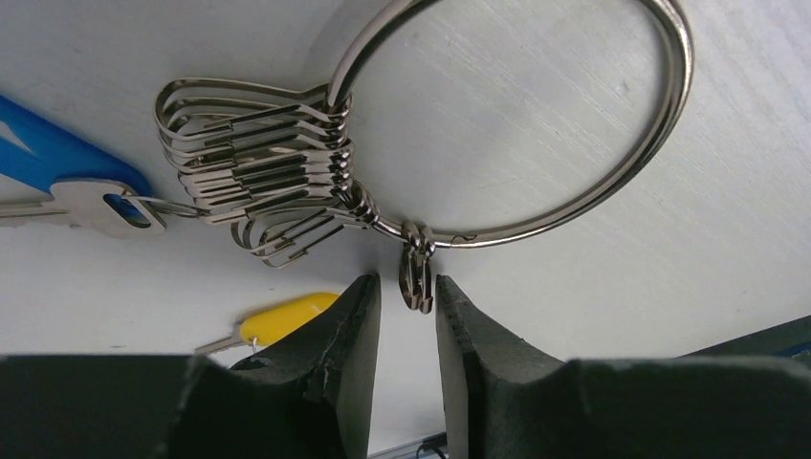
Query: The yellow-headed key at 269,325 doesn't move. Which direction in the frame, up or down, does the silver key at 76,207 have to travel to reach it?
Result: down
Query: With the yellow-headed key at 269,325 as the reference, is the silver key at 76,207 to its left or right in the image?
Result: left
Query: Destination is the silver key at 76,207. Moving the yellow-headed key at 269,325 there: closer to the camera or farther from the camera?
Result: closer
